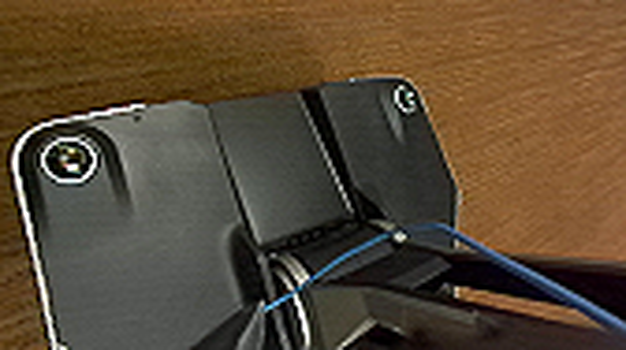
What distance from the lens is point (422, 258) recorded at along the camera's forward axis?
0.36 metres

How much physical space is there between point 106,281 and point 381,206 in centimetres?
39.8

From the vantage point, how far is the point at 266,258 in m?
0.41

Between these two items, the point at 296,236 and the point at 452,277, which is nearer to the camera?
the point at 452,277

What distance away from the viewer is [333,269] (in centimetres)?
39.2

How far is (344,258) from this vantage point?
14.66 inches

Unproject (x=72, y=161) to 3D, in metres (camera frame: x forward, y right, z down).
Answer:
(0.383, -0.272, -0.015)

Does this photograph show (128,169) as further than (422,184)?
No

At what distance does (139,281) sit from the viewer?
39.9 cm

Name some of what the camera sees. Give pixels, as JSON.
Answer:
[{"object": "blue cable", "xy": [486, 251]}]

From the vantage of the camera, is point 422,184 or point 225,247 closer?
point 225,247

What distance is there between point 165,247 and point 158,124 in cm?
16.0

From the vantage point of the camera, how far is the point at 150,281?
0.40 meters

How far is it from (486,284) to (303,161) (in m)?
0.33

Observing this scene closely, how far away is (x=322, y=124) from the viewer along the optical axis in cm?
57.7

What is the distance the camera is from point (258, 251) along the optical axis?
415 mm

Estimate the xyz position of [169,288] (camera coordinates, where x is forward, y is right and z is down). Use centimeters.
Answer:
(40.8, -17.3, 13.7)

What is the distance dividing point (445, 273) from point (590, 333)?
0.15 m
